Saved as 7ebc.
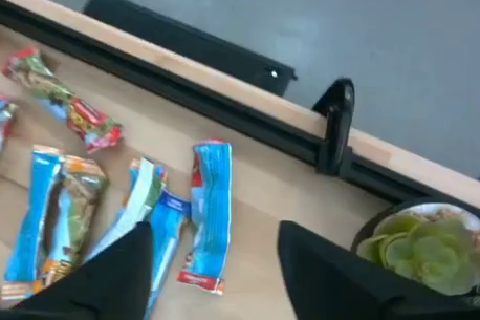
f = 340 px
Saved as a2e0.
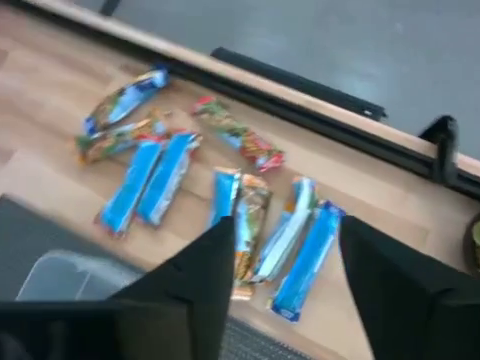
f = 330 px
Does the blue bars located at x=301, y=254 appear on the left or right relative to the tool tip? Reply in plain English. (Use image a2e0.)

It's right for the blue bars located at x=301, y=254.

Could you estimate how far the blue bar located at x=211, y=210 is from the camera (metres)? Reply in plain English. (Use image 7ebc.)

About 0.269 metres from the camera.

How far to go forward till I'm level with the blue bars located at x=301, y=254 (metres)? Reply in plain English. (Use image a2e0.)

That'd be 0.203 metres.

